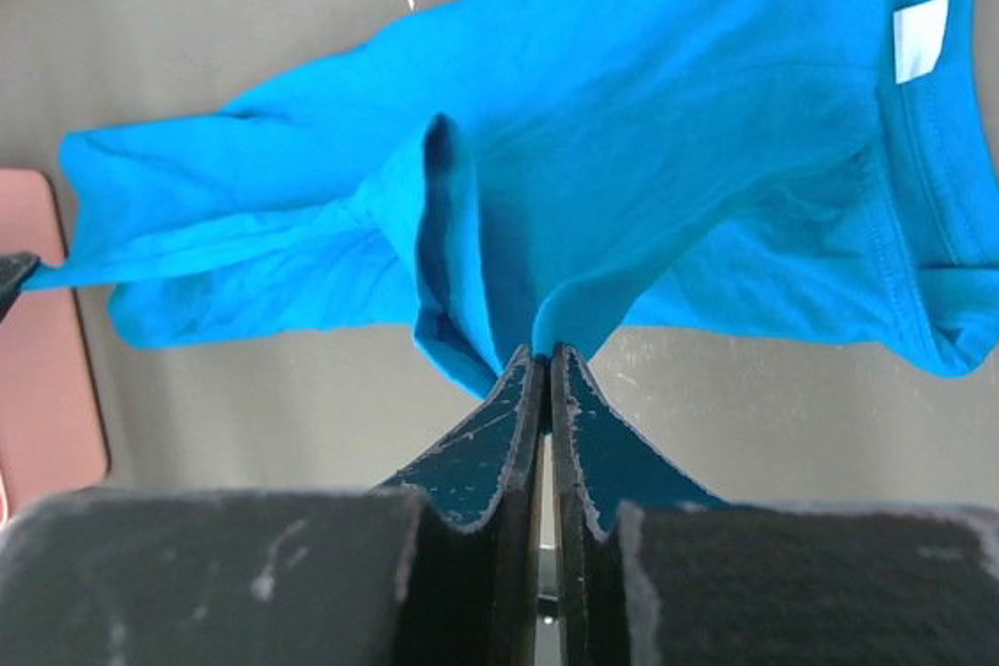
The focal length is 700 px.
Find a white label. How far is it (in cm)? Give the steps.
Pixel: (918, 25)
Endpoints: (920, 3), (923, 74)
Span in the image = sqrt((923 - 920)^2 + (74 - 3)^2) = 71 px
Actual span ≈ 2.5 cm
Distance = focal length * actual span / span in the image = 700 * 2.5 / 71 = 24.6 cm
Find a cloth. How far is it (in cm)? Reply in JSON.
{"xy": [659, 128], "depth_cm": 30.0}
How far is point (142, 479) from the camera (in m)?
0.60
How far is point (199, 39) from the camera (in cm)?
47.4
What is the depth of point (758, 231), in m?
0.27
